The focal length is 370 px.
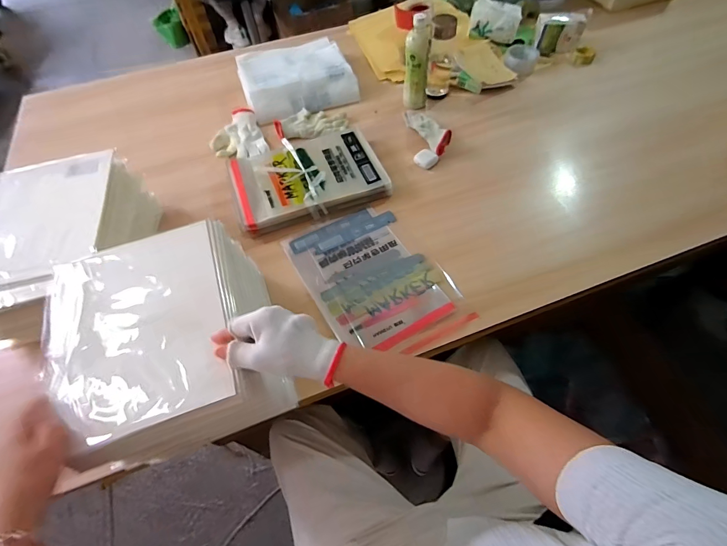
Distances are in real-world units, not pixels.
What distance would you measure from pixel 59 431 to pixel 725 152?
1433mm

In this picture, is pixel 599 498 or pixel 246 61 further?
pixel 246 61

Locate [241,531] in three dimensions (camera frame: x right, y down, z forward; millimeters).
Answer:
(-389, 825, 1167)

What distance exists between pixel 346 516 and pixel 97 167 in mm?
765

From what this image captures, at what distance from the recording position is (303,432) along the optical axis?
660 mm

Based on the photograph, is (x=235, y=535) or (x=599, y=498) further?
(x=235, y=535)

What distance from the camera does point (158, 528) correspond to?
1169 mm

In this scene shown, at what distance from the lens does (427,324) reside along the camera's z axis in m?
0.664

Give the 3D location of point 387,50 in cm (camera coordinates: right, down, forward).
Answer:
(7.5, -69.0, 113.7)

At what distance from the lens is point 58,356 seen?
0.415 m

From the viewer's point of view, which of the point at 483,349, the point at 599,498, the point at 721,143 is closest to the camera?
the point at 599,498

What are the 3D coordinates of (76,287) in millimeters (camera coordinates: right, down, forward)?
(-379, 19, 483)

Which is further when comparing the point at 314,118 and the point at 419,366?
the point at 314,118

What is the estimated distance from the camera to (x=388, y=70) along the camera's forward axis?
110.0cm

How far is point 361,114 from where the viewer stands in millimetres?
1011

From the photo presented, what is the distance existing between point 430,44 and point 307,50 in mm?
425

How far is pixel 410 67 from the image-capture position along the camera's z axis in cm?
92.1

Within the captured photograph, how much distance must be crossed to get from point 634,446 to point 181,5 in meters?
3.025

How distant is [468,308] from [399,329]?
5.33 inches

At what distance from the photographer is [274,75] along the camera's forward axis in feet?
3.342

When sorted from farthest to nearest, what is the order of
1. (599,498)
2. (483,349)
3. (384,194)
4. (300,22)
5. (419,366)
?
(300,22), (384,194), (483,349), (419,366), (599,498)

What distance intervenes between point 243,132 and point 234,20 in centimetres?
189.2

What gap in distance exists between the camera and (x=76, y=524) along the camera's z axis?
3.916ft
